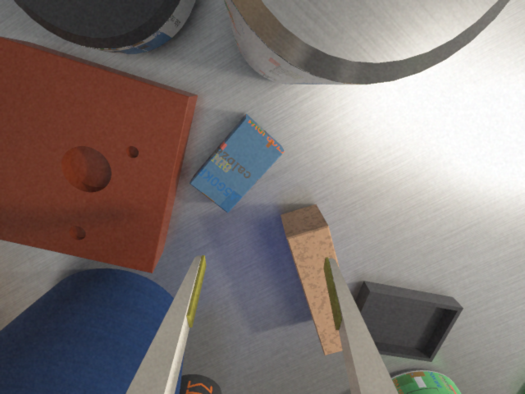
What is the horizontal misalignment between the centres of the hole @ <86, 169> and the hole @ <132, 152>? 27 millimetres.
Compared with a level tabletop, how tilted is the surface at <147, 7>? 0°.
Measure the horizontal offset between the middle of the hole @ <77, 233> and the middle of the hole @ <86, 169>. 40 millimetres.
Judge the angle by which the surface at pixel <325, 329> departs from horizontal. 0°.
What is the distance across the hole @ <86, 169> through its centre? 26 millimetres.
